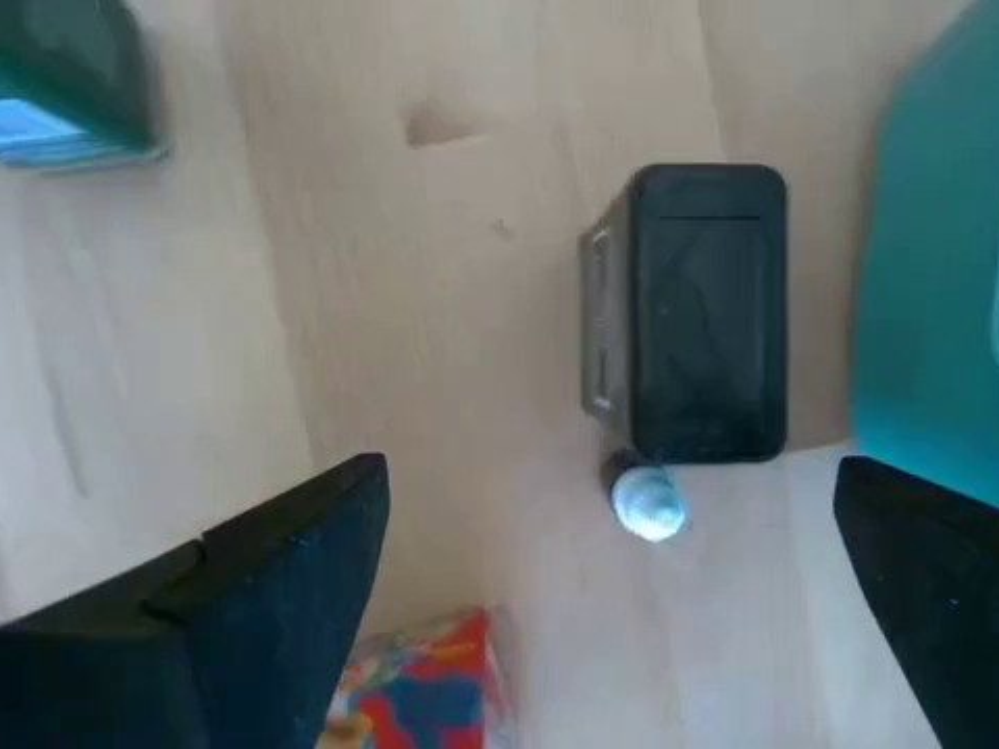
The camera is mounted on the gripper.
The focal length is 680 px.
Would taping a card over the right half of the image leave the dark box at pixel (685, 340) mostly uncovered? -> No.
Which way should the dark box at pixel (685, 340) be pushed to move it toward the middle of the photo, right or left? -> Left.
